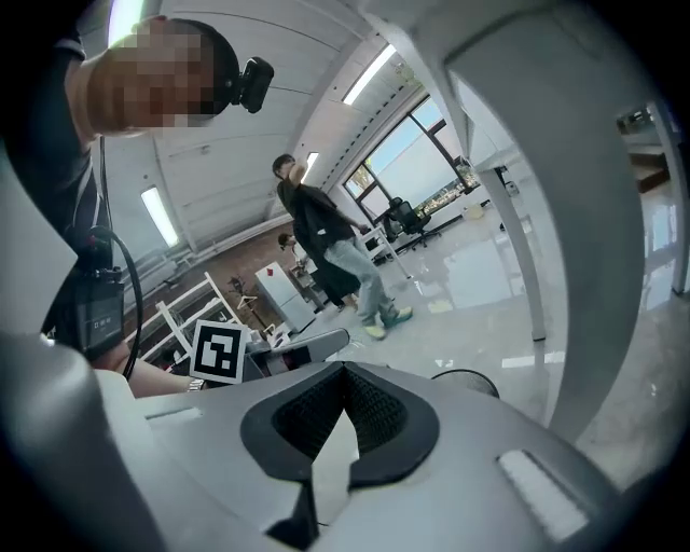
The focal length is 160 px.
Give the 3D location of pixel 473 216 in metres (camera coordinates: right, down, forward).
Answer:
(2.164, -1.075, 2.206)

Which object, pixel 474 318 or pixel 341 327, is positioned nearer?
pixel 474 318

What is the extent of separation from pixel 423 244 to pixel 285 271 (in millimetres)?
3229

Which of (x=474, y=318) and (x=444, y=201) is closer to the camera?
(x=474, y=318)

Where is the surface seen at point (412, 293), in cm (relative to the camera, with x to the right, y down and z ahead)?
(70.0, 14.2, 161.1)

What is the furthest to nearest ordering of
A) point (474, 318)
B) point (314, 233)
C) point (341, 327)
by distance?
1. point (341, 327)
2. point (314, 233)
3. point (474, 318)

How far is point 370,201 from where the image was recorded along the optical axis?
4258 millimetres

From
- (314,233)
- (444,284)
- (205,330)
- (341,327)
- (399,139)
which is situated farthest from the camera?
(399,139)

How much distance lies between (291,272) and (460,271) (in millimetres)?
3549

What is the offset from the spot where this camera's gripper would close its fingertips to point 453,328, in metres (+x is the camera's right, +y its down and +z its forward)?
(0.649, 0.232, 0.732)

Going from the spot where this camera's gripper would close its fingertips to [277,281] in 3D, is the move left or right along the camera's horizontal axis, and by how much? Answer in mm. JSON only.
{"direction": "left", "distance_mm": 1357}

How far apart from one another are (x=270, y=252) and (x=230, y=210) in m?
1.38

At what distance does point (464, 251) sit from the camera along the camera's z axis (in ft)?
5.30

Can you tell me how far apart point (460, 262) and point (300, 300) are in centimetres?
293.1

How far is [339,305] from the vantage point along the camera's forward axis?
2908 millimetres

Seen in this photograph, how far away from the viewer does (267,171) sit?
2.52 m

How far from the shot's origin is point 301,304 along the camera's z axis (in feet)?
11.02

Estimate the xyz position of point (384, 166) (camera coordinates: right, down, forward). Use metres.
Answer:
(0.981, -2.821, 3.500)

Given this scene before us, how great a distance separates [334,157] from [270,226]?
2.35 m

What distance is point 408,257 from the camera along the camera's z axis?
3.07 m

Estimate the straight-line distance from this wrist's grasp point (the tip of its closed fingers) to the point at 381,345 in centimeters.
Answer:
119.0

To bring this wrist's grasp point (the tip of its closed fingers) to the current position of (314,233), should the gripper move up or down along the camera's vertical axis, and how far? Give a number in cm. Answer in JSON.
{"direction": "up", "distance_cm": 37.2}

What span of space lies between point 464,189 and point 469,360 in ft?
12.11

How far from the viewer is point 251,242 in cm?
360.0

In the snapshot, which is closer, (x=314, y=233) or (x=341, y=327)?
(x=314, y=233)

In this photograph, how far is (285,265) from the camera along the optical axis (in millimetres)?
3940

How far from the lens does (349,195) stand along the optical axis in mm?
4419
